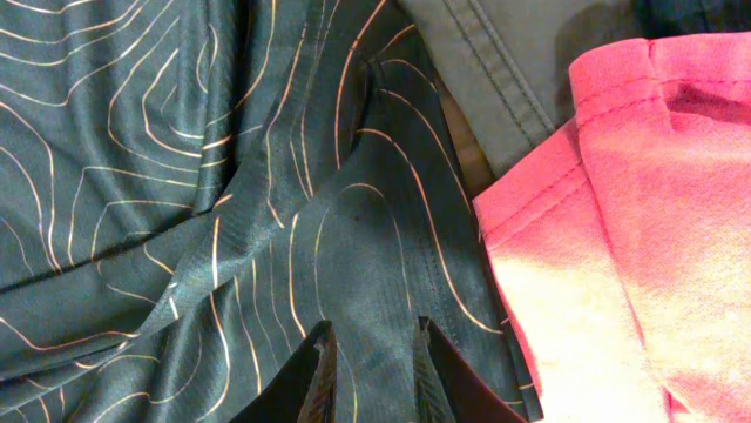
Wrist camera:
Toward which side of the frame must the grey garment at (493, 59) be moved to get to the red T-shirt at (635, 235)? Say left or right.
right
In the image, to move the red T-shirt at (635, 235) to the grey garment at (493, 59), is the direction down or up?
up
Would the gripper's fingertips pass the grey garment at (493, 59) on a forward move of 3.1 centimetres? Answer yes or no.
no
